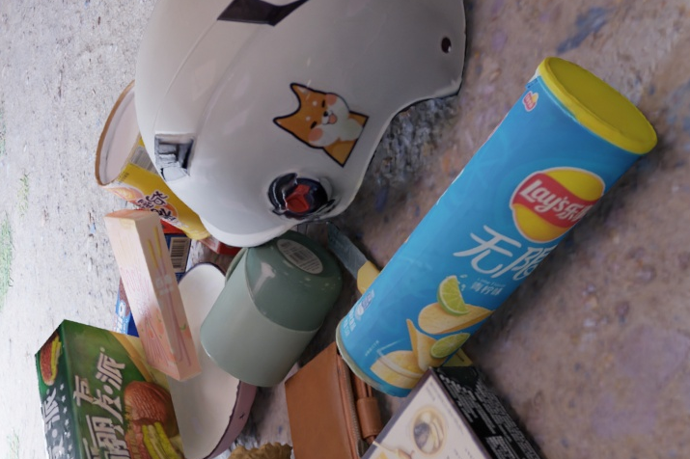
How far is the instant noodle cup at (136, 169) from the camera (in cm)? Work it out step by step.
Edges: (125, 87), (202, 240)
True size ≈ 16.1 cm
Size in the image = √((202 − 125)² + (240 − 87)²) = 171 px
Focal length ≈ 890 px
Depth = focal length × true size / size in the image = 890 × 16.1 / 171 = 83.8 cm
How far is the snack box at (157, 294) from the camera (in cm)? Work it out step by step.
Edges: (128, 209), (178, 380)
True size ≈ 16.7 cm
Size in the image = √((178 − 128)² + (380 − 209)²) = 178 px
Depth = focal length × true size / size in the image = 890 × 16.7 / 178 = 83.5 cm
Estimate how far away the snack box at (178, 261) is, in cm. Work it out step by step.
Edges: (184, 233), (115, 329)
True size ≈ 12.7 cm
Size in the image = √((184 − 115)² + (329 − 233)²) = 118 px
Depth = focal length × true size / size in the image = 890 × 12.7 / 118 = 95.8 cm
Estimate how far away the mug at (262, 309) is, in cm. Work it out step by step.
Edges: (311, 238), (229, 374)
True size ≈ 12.9 cm
Size in the image = √((311 − 229)² + (374 − 238)²) = 159 px
Depth = focal length × true size / size in the image = 890 × 12.9 / 159 = 72.2 cm
